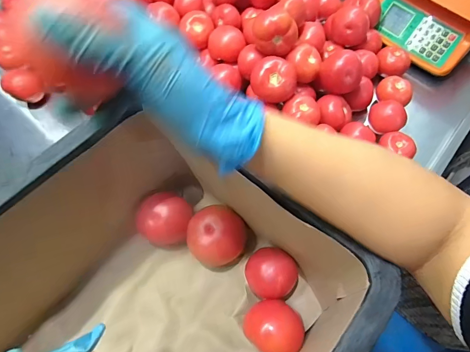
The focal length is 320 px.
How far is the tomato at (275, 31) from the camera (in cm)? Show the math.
Edge pixels: (273, 6), (273, 55)
Real size ≈ 8.9 cm
Apparent size = 55 - 6 = 49 px
Depth = focal length · real size / apparent size = 320 · 8.9 / 49 = 58.1 cm
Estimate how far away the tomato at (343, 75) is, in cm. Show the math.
Edge pixels: (341, 49), (341, 95)
Real size ≈ 8.9 cm
Apparent size = 95 - 49 = 46 px
Depth = focal length · real size / apparent size = 320 · 8.9 / 46 = 61.9 cm
